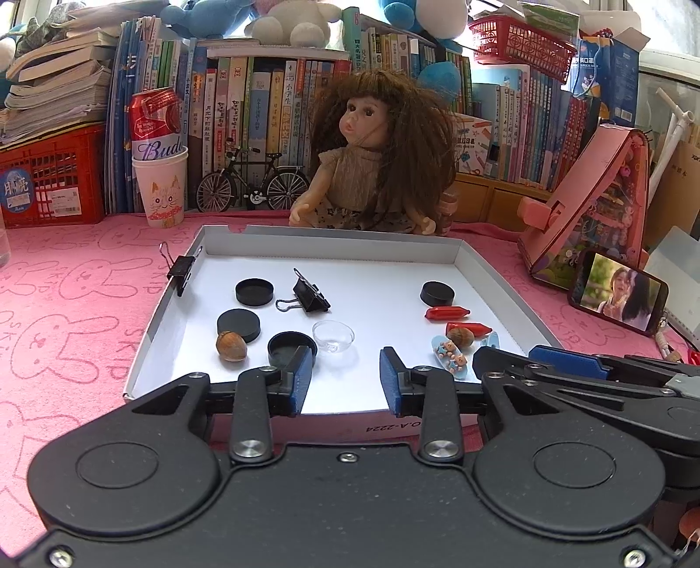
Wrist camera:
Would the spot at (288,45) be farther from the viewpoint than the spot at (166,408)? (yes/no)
yes
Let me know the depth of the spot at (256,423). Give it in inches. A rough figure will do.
Approximately 3 inches.
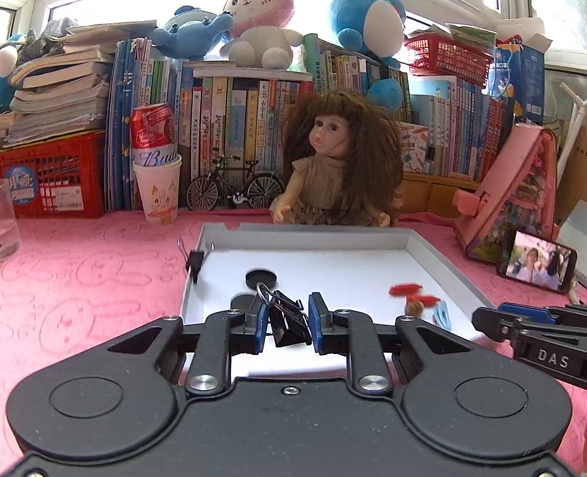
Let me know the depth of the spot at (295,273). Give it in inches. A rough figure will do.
Approximately 13 inches.
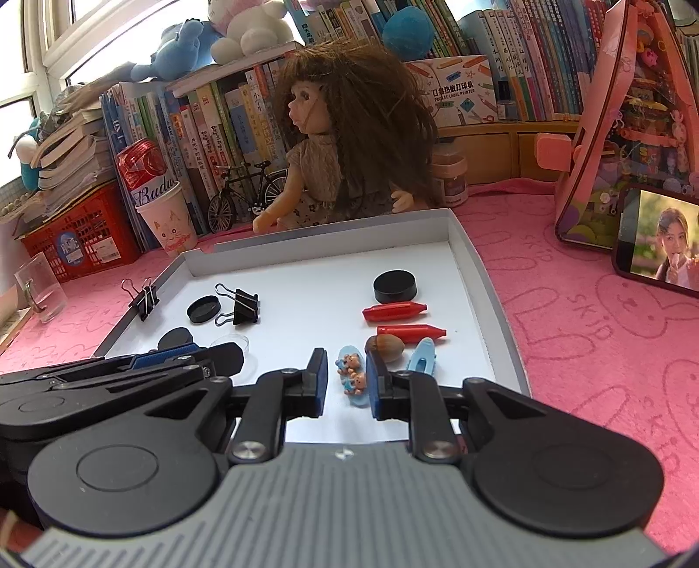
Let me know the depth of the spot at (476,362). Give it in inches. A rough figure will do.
Approximately 7 inches.
